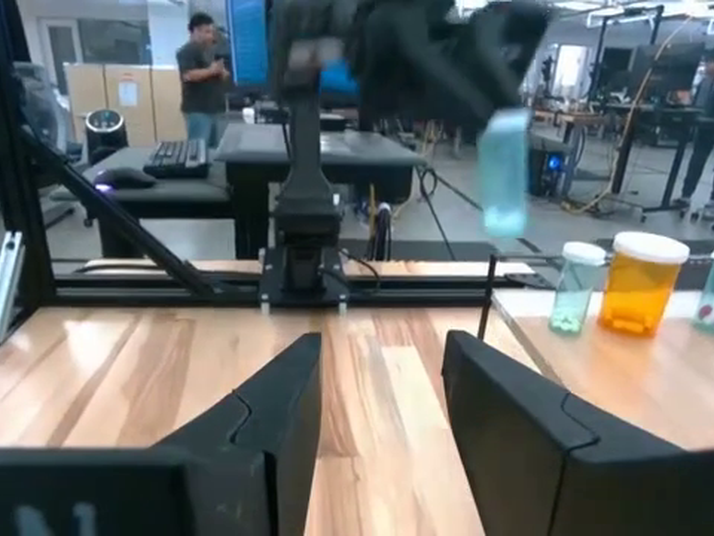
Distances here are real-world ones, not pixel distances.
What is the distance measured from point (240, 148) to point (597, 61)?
458.7cm

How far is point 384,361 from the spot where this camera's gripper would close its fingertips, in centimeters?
47.4

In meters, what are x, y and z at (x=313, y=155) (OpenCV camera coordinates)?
(-0.058, -0.146, 0.627)

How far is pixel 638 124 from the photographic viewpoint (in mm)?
4394

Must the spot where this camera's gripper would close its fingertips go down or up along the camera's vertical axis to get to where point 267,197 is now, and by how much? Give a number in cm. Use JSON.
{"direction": "up", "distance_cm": 17.1}

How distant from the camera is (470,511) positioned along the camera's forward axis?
379 millimetres

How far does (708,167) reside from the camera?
13.586ft

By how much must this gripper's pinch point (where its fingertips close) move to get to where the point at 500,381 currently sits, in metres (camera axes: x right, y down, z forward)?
(0.017, -0.001, -0.031)

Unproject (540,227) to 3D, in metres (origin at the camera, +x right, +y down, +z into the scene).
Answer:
(1.502, -0.335, 4.003)

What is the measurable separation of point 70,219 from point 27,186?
3307mm

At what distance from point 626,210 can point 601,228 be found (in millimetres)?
703

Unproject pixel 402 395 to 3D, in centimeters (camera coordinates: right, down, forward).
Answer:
(4.8, 13.5, 51.4)

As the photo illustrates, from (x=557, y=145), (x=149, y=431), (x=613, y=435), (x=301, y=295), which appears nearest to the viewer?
(x=613, y=435)

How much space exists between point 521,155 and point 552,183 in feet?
16.355

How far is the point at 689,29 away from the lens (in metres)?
4.047

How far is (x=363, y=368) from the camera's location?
55.4 centimetres

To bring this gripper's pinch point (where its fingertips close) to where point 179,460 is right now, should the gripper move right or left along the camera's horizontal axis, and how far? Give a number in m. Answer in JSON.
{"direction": "left", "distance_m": 0.019}

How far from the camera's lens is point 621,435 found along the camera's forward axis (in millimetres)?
63

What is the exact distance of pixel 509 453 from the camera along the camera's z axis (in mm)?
74

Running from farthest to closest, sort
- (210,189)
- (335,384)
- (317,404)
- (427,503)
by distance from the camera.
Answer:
(210,189) > (335,384) > (427,503) > (317,404)

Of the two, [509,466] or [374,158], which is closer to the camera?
[509,466]

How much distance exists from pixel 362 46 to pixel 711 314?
0.318 metres

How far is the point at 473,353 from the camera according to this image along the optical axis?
3.61 inches

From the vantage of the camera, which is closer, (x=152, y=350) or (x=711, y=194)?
(x=152, y=350)

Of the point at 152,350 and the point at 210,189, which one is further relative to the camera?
the point at 210,189

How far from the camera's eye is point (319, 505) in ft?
1.228

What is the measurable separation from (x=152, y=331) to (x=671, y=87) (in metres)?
4.918
